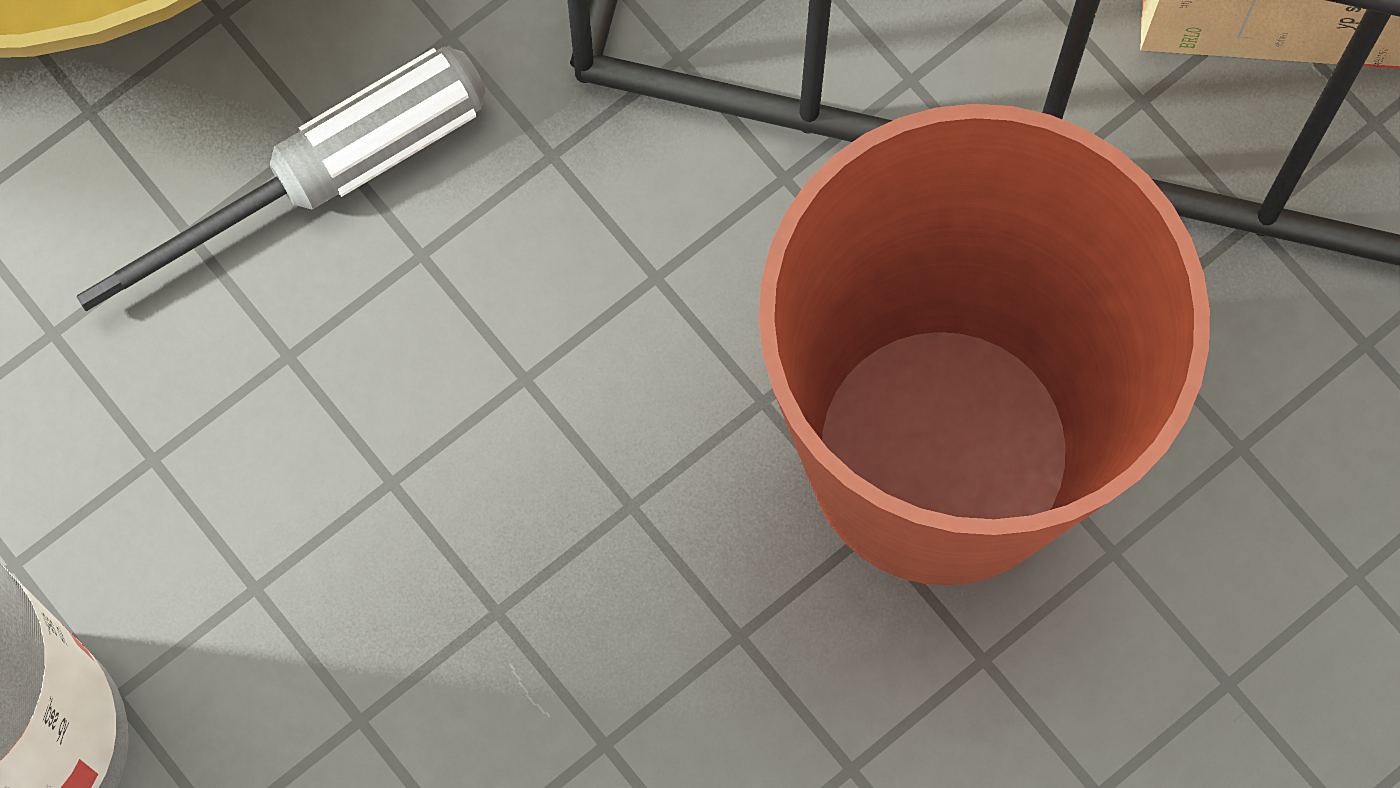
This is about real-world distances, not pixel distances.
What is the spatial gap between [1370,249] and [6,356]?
30.9cm

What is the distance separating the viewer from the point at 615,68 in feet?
2.27

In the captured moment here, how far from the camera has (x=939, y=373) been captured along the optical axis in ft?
2.22

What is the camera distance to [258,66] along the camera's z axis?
70.2 cm

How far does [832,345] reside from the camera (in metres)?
0.65

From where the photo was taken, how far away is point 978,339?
2.229 feet

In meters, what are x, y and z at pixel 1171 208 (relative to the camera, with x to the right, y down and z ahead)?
(0.091, -0.036, 0.583)

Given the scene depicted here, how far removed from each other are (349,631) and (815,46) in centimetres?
16.4

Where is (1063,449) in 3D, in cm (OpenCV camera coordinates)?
(8.1, 1.2, 67.3)

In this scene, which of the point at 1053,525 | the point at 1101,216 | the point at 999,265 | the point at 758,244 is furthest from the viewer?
the point at 758,244

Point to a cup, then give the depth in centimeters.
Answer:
(979, 335), 67.8 centimeters

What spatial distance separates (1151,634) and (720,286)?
124 mm

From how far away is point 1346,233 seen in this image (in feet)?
2.24

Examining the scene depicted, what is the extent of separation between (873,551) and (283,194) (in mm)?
158

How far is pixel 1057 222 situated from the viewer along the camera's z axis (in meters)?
0.62

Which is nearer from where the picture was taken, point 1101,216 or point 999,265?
point 1101,216

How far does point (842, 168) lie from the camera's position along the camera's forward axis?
0.58 m

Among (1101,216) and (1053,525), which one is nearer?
(1053,525)
